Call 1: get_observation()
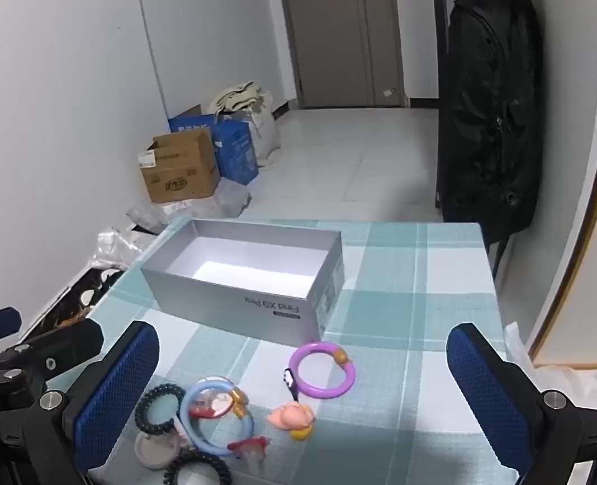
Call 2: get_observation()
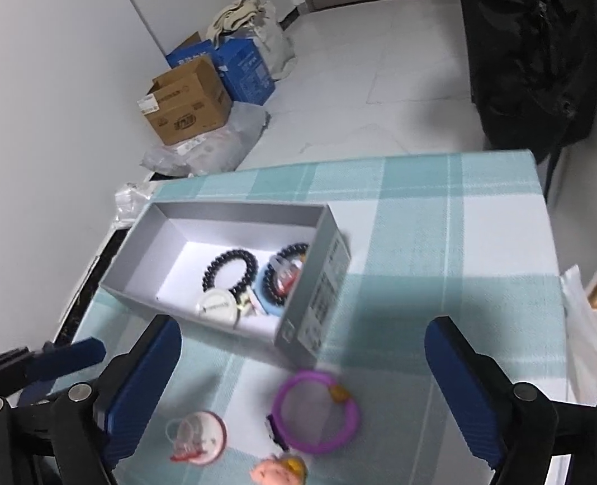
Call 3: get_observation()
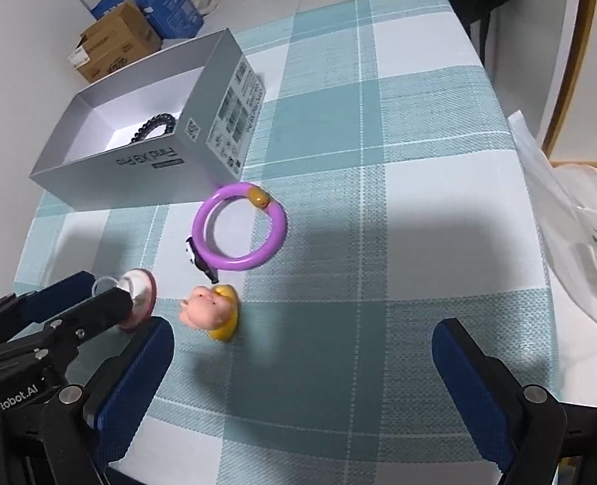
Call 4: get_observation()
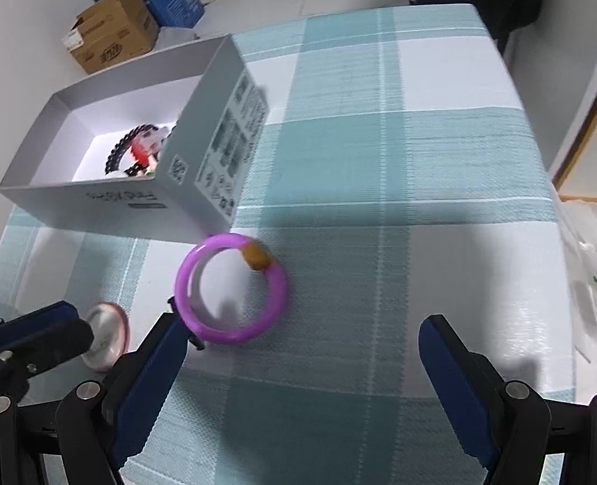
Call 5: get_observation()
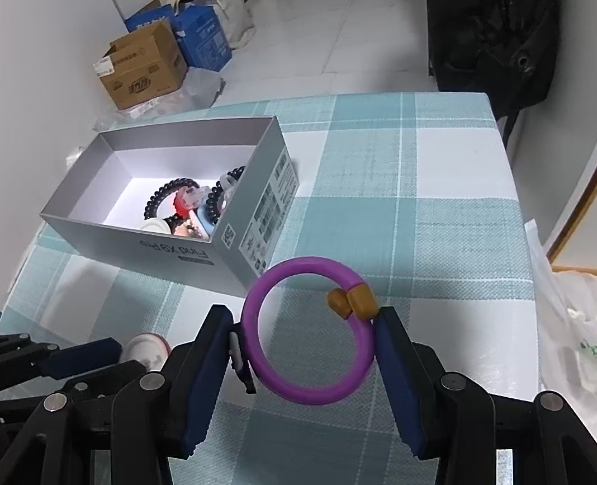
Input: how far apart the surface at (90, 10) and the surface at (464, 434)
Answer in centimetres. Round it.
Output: 143
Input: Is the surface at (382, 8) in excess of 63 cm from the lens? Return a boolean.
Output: True
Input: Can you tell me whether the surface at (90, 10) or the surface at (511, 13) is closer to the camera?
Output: surface at (511, 13)
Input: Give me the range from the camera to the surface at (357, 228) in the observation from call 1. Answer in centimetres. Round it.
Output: 43
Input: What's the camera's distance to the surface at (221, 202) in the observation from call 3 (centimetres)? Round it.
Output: 21
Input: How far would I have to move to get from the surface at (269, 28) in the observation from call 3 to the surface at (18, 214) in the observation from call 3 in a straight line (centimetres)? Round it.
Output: 101
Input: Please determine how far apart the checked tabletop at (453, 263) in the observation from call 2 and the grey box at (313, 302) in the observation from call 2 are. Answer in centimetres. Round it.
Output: 10
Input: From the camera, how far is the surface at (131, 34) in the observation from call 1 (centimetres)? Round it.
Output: 107
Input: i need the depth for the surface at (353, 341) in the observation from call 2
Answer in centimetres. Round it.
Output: 22
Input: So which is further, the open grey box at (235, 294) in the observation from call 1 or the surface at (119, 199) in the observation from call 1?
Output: surface at (119, 199) in the observation from call 1
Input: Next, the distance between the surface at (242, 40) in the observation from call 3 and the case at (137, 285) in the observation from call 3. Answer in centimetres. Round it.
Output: 25
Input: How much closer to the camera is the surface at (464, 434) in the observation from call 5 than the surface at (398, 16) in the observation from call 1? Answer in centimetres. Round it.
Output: 189
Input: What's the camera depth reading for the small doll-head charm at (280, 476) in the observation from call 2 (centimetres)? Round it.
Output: 16
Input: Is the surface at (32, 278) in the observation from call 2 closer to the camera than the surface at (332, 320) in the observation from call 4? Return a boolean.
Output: False
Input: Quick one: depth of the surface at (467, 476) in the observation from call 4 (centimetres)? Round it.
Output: 10
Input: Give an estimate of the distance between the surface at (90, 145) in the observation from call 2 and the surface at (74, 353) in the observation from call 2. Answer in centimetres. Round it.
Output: 103
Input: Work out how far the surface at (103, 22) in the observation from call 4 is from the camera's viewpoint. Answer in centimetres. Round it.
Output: 77
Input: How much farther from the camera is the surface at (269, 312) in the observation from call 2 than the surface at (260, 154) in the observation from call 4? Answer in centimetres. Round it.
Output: 6
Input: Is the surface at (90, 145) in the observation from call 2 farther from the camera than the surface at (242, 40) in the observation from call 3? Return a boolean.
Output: True
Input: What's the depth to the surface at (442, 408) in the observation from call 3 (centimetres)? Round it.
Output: 12
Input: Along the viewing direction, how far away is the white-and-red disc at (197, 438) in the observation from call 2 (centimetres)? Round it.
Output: 21
